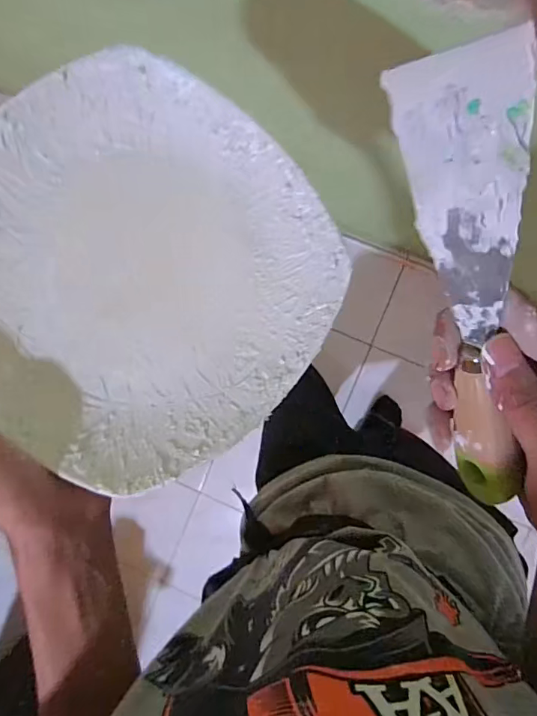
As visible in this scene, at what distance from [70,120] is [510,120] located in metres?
0.262

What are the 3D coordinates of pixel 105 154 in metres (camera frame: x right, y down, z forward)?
(-0.101, -0.128, 0.309)

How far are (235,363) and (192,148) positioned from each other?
14.1cm

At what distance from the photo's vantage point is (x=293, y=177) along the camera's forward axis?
0.294m

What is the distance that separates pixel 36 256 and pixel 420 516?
380mm

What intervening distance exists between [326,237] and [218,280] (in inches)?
2.97

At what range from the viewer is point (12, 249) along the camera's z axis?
30.4cm

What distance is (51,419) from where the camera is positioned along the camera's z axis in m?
0.287

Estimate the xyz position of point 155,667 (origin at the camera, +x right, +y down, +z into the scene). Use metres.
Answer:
(-0.069, 0.193, 0.296)

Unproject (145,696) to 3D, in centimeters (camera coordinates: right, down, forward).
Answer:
(-6.8, 19.3, 27.1)

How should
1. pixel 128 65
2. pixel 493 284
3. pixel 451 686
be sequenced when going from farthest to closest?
pixel 128 65
pixel 451 686
pixel 493 284

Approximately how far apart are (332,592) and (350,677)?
0.068 m

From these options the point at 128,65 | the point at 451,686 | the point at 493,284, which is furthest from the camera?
the point at 128,65

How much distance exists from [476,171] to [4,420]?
0.892 feet

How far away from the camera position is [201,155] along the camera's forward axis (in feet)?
1.009

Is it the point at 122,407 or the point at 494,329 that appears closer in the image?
the point at 494,329

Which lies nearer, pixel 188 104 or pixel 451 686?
pixel 451 686

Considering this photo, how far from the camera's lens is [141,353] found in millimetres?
305

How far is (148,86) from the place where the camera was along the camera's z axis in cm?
29.8

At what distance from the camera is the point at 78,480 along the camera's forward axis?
27.3 cm

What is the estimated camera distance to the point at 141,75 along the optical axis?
0.972ft

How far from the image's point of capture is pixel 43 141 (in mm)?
302
